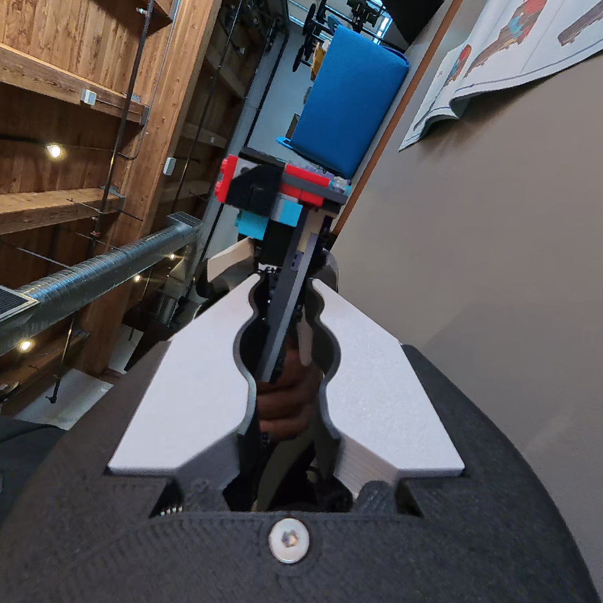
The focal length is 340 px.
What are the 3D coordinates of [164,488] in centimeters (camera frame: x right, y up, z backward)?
(-2.5, -3.4, -5.9)

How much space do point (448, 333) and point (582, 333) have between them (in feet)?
0.244

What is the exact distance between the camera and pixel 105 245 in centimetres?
472.0

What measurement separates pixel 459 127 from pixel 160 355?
0.341m

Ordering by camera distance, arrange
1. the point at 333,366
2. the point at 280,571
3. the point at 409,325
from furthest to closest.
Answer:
the point at 409,325
the point at 333,366
the point at 280,571

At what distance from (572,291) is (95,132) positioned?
16.521 ft

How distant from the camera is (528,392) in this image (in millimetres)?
127

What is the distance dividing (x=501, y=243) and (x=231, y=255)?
14.1cm

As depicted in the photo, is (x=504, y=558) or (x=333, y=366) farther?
(x=333, y=366)

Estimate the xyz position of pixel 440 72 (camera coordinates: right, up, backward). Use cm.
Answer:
(18.5, 30.6, -47.0)

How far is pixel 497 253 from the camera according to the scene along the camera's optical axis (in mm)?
181

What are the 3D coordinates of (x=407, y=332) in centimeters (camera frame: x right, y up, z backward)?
(7.3, -2.2, -23.7)

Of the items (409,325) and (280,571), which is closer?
(280,571)

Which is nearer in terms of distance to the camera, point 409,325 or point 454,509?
point 454,509

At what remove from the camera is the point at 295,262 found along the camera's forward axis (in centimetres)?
12.7

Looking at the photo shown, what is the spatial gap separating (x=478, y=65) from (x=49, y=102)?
4218mm

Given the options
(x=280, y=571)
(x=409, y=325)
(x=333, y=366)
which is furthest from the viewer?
(x=409, y=325)

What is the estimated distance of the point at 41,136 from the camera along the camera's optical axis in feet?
10.805

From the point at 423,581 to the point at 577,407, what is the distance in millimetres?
94

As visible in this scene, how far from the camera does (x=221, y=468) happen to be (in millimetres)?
68

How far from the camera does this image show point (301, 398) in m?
0.219

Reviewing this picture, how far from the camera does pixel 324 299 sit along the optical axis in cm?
11.6

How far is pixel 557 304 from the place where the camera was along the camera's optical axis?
13.3 centimetres
